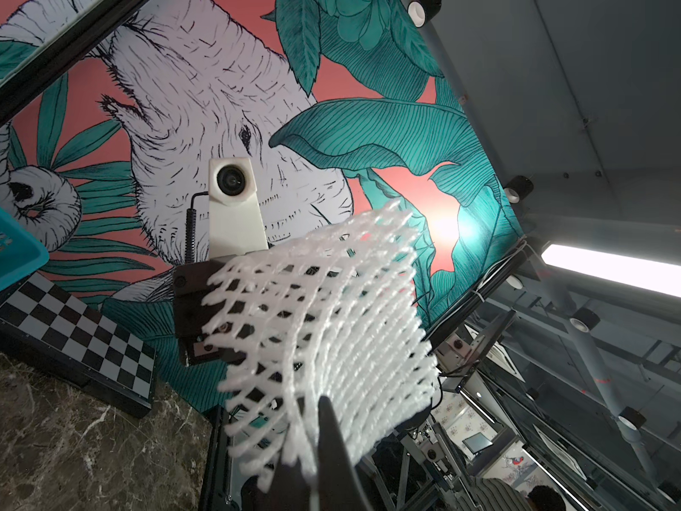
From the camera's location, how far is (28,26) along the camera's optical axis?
42.3 cm

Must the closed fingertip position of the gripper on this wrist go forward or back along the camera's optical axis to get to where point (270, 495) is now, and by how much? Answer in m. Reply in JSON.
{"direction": "back", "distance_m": 0.037}

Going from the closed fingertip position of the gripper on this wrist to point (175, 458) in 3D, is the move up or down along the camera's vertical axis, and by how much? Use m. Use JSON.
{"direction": "down", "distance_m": 0.294}

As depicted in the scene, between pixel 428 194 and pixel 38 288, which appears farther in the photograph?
pixel 428 194

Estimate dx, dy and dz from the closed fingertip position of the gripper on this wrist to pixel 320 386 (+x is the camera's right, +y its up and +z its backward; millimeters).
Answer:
(3, 6, -2)

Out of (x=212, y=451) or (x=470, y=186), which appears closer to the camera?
(x=212, y=451)

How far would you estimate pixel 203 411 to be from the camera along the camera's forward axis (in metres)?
0.699

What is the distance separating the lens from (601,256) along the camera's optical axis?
0.708 meters

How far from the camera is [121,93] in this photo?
0.540 meters

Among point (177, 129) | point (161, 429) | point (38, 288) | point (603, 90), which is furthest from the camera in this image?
point (603, 90)

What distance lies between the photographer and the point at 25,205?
0.519 m

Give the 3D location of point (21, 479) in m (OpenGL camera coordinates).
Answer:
(-0.363, -0.239, -0.294)

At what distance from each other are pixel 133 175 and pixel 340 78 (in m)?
0.502

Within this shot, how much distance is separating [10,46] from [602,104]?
3205 millimetres

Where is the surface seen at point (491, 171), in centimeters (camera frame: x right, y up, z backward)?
(39.6, 21.1, -80.2)

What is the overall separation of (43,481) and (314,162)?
0.650m

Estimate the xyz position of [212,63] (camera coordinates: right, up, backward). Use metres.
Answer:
(-0.275, 0.385, -0.578)

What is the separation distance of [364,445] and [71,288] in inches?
29.48

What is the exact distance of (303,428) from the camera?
78 mm

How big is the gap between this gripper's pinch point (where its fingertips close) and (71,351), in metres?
0.533

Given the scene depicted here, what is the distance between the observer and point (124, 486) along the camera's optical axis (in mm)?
389

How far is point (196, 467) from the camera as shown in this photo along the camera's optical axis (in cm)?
52.5

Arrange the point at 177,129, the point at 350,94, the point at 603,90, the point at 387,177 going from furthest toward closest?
the point at 603,90 > the point at 387,177 > the point at 350,94 > the point at 177,129

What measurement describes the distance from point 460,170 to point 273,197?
19.20 inches

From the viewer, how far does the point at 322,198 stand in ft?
2.263

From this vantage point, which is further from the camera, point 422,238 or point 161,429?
point 422,238

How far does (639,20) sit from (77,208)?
2966mm
